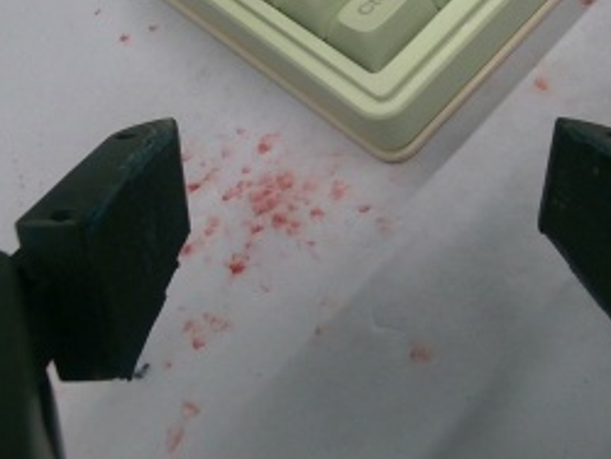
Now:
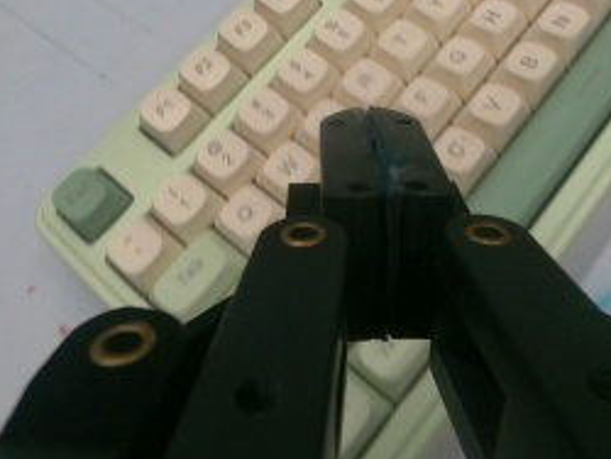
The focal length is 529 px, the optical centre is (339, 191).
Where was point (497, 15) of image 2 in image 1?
out of view
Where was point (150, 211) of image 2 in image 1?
out of view
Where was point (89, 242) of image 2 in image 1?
out of view
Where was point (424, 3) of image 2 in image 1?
out of view
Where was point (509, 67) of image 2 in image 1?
out of view
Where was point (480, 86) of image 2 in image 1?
out of view
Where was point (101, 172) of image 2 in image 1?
out of view
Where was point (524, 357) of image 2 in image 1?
on the gripper
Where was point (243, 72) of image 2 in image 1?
out of view
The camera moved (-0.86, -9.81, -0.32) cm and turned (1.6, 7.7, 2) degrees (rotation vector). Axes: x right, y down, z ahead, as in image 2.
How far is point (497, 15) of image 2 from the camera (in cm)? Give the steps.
Same point in image 1: out of view, so can't triangulate
Estimated depth ≈ 17.2 cm
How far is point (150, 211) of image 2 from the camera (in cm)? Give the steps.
Same point in image 1: out of view, so can't triangulate
Estimated depth ≈ 16.6 cm
